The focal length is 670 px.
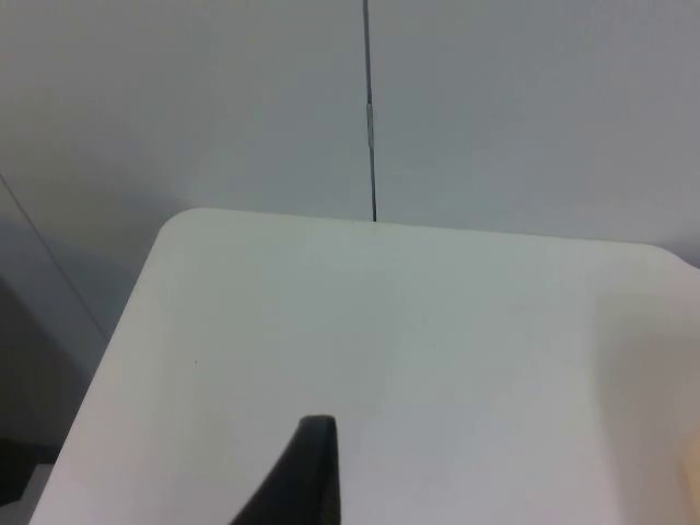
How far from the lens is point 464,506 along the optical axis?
0.49 m

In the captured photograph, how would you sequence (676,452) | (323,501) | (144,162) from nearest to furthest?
(323,501)
(676,452)
(144,162)

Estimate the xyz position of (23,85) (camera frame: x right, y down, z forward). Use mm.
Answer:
(-301, -172, 616)

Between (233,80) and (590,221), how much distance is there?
1.143 feet

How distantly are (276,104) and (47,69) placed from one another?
0.20 m

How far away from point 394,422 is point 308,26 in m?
0.32

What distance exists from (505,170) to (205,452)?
0.35 m

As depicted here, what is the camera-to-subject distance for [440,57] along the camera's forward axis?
521 mm

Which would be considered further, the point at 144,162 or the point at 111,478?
the point at 144,162

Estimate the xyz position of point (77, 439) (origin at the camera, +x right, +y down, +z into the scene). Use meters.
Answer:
(-0.223, 0.132, 0.544)

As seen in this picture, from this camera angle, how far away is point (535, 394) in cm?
55.0

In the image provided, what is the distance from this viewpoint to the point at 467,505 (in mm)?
495

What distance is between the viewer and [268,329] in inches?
23.75

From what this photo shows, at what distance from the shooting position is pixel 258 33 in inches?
20.91

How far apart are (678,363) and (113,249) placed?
0.61 m

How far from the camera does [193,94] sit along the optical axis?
59.1 centimetres

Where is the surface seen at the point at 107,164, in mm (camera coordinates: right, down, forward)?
(-248, -111, 680)

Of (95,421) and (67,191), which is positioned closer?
(95,421)

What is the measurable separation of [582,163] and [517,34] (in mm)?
139

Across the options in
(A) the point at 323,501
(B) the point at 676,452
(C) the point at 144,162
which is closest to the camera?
(A) the point at 323,501

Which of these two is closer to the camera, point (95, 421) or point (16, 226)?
point (95, 421)

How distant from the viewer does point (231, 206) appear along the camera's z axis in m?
0.70

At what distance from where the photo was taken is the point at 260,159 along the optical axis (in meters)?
0.64
